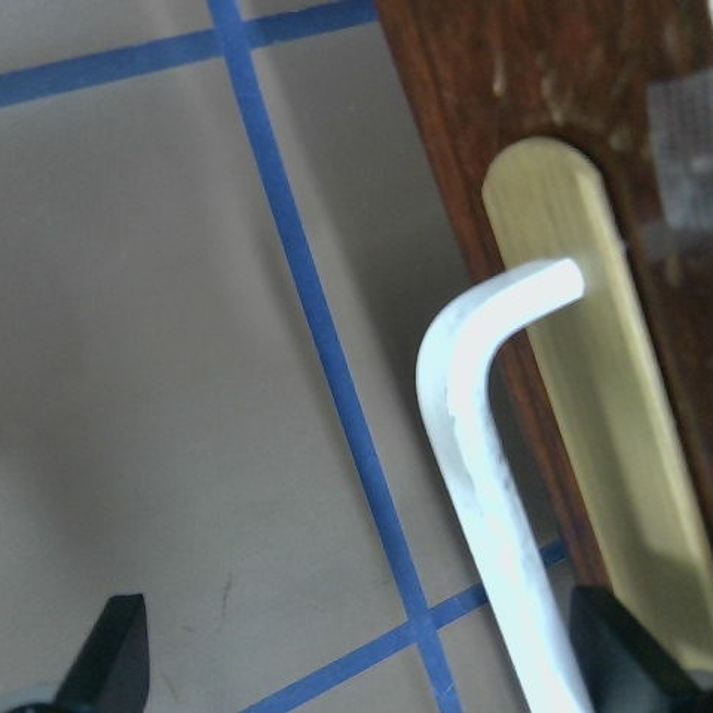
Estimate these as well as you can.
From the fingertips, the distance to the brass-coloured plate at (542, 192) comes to 10.1 cm.
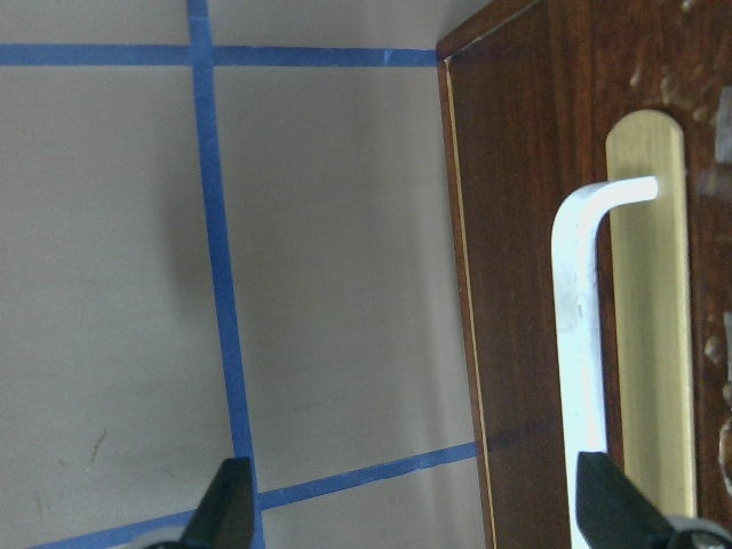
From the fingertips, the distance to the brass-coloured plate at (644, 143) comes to 12.5 cm.
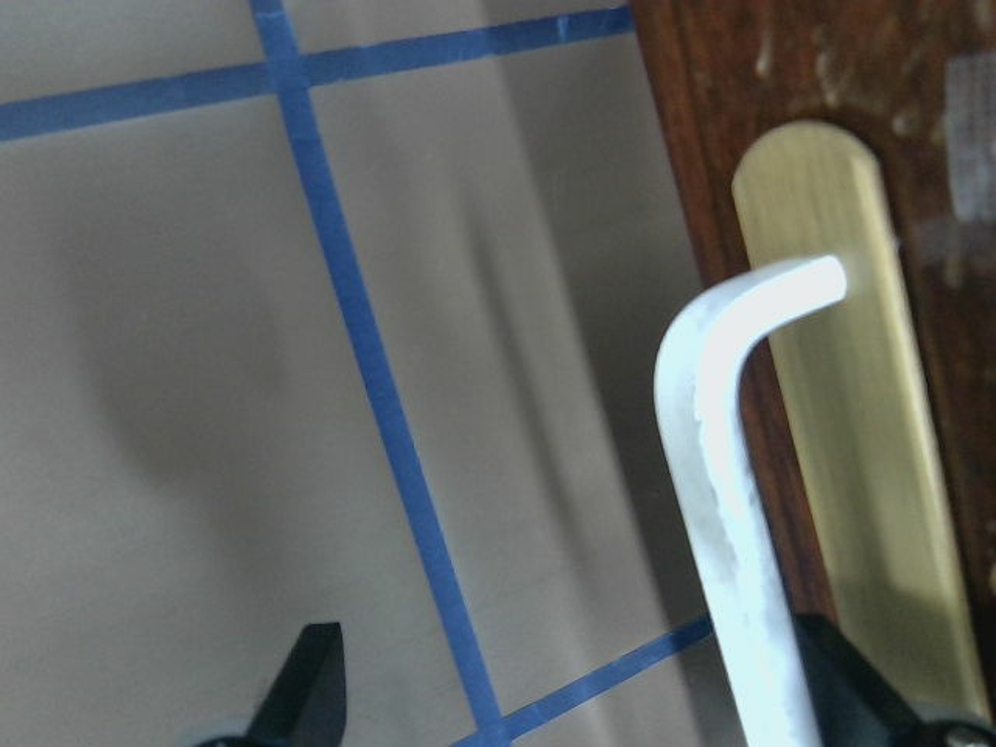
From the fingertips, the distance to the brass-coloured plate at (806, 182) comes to 11.0 cm.
